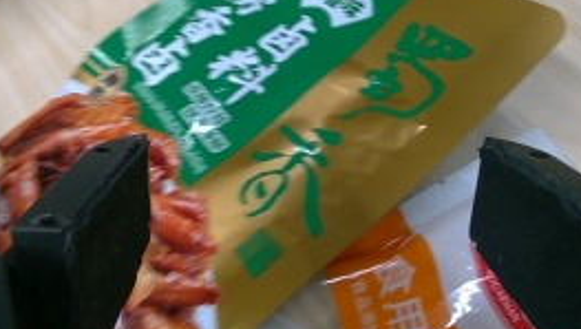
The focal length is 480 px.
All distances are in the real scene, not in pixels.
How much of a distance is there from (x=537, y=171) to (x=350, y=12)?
13.4 cm

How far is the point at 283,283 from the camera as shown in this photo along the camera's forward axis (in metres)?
0.155

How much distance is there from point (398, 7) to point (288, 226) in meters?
0.098

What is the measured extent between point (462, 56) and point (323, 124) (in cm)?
5.5

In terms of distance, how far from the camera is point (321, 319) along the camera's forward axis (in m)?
0.160

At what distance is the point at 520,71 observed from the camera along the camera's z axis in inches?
6.34

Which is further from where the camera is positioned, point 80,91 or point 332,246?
point 80,91

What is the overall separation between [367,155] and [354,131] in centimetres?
1.1

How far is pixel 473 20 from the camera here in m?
0.174

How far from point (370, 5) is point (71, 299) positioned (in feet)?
0.551

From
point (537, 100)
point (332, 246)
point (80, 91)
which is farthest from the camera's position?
point (80, 91)

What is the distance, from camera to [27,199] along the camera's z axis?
0.200m

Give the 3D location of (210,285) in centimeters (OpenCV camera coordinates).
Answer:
(-2.7, 4.0, 16.3)

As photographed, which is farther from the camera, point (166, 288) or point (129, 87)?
point (129, 87)

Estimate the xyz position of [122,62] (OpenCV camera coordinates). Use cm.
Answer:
(-7.8, -4.7, 21.7)

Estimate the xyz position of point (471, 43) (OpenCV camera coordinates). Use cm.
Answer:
(6.4, -4.3, 17.1)

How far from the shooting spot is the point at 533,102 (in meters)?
0.201

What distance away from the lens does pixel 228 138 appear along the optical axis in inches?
7.38

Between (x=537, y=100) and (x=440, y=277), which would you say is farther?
(x=537, y=100)

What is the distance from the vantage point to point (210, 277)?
0.165 meters

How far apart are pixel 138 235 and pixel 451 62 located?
0.418ft

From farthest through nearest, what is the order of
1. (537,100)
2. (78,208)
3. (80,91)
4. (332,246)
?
1. (80,91)
2. (537,100)
3. (332,246)
4. (78,208)

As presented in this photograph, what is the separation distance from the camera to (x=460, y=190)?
0.591 feet
